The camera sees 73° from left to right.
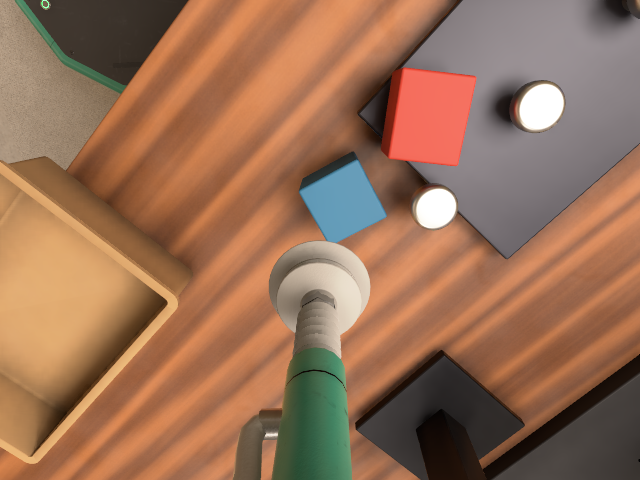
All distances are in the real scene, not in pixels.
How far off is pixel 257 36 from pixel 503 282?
298 millimetres

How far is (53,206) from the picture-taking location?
31.4 centimetres

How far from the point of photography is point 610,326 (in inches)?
15.90

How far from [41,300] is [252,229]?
0.213m

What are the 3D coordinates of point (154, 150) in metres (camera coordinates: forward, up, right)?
(0.359, 0.075, -0.139)

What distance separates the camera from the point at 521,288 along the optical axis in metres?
0.393

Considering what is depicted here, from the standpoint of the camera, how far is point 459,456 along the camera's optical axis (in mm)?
362

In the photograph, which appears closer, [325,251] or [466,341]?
[325,251]

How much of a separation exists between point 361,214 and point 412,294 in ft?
0.381

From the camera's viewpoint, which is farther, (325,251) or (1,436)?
(1,436)

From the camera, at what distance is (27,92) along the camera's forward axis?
1167mm

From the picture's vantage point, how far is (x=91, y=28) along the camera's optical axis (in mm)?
905

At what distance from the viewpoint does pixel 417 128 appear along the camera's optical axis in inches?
11.48

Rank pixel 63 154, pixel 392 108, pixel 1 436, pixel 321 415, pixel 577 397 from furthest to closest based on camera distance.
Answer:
pixel 63 154 → pixel 577 397 → pixel 1 436 → pixel 392 108 → pixel 321 415

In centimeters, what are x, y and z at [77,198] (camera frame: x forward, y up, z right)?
(34.7, 3.4, -19.6)

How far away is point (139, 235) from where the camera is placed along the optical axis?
1.219 feet

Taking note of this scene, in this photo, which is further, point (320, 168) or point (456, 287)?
point (456, 287)

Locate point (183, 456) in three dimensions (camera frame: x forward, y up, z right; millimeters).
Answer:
(463, -234, -148)

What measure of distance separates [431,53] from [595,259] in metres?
0.235

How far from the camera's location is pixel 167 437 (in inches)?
17.92

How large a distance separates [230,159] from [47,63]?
1.095 metres

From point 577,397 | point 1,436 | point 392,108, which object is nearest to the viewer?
point 392,108

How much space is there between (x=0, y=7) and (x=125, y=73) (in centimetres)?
49.2
